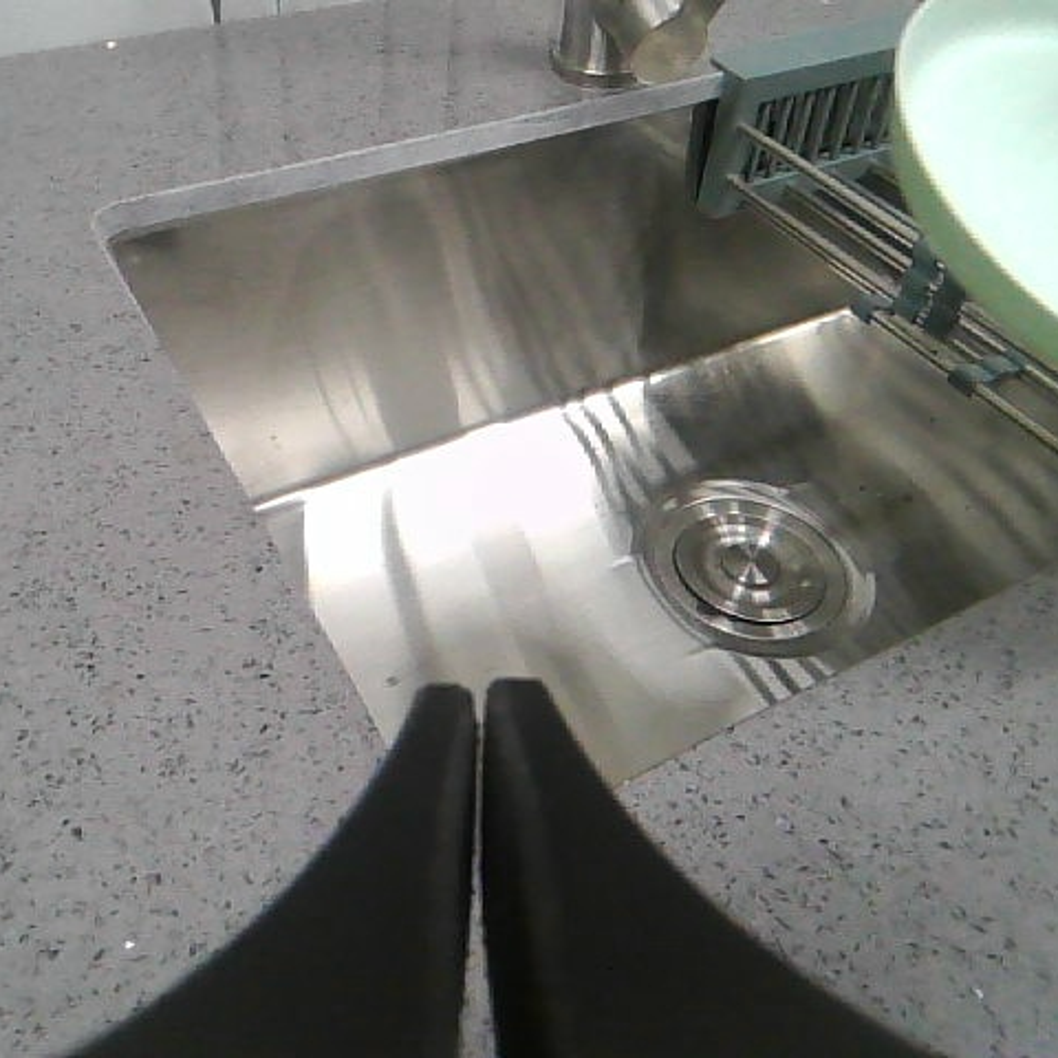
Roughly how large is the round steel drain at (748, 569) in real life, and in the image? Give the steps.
Real span: about 12.4 cm
Endpoints: (686, 492), (815, 651)
Span in pixels = sqrt((815 - 686)^2 + (651 - 492)^2) = 205 px
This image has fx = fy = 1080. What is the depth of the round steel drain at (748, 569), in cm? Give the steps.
Depth = focal length * real span / span in pixels = 1080 * 12.4 / 205 = 65.3 cm
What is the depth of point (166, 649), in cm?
31.6
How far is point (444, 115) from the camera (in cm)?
57.7
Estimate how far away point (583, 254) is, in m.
0.650
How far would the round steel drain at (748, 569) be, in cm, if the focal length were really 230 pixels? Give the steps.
Depth = focal length * real span / span in pixels = 230 * 12.4 / 205 = 13.9 cm
